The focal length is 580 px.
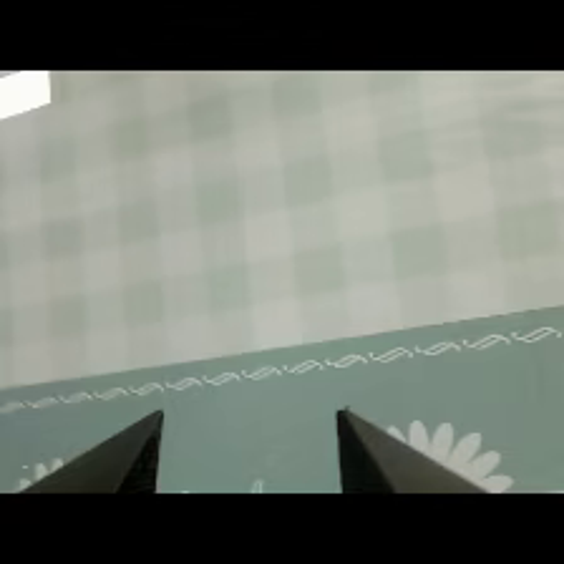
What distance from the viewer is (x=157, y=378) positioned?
51.1 cm

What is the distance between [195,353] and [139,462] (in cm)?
34.0

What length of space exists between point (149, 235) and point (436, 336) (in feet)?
0.87

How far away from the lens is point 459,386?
17.37 inches

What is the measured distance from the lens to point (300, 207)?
49.4cm

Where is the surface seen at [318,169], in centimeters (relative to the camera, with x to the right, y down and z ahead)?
(6.3, -12.4, 49.4)

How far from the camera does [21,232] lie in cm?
57.1

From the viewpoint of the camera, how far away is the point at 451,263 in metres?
0.45

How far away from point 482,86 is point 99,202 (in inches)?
13.71

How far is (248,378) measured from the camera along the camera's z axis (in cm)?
48.7

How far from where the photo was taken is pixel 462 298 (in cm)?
44.8

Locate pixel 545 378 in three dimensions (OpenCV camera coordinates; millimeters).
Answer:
(221, 48, 427)

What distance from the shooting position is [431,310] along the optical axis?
0.45 m

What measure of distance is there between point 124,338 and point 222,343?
9.5cm

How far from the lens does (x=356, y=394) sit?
1.513ft

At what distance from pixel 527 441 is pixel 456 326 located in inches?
3.84

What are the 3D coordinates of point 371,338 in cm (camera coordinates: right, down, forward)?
(10.2, 2.0, 46.3)

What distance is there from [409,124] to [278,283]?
0.555 ft
